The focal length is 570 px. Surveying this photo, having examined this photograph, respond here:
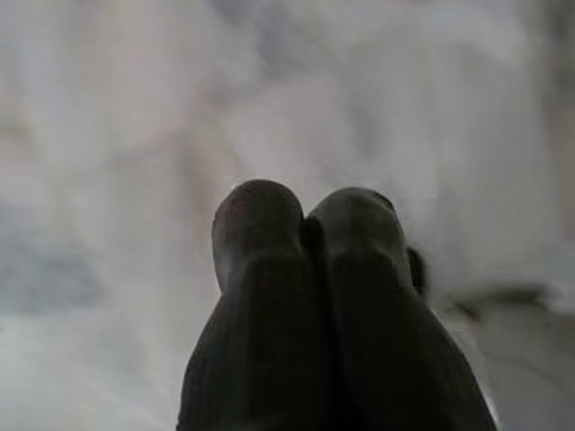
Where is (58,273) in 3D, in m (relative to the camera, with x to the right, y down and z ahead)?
(-0.261, 0.067, 0.621)

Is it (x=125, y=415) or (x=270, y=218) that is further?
(x=125, y=415)

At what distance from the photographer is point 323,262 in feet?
0.25

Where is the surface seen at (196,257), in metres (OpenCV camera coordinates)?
(-0.103, 0.047, 0.616)

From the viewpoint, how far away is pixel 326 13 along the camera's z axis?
0.62 meters

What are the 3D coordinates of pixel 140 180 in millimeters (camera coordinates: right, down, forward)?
(-166, -38, 614)

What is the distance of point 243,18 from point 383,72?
0.17 meters

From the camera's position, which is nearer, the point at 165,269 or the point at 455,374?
the point at 455,374

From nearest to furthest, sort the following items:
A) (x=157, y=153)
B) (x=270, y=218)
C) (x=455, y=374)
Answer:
(x=455, y=374)
(x=270, y=218)
(x=157, y=153)

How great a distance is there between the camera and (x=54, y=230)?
24.52 inches

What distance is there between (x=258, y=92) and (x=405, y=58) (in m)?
0.17

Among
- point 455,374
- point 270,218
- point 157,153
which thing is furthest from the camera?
point 157,153

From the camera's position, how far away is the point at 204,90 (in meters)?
0.61

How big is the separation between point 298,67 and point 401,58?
0.379 ft

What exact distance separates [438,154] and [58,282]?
45.2 cm

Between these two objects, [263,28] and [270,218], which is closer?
[270,218]

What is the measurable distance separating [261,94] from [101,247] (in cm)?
24.8

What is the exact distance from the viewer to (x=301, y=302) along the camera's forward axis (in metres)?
0.07

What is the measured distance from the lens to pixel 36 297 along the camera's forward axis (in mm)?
624

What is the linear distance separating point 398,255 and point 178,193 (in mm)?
552

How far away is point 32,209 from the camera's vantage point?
2.058ft

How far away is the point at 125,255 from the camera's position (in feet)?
2.02

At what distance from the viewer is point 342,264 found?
2.89 inches
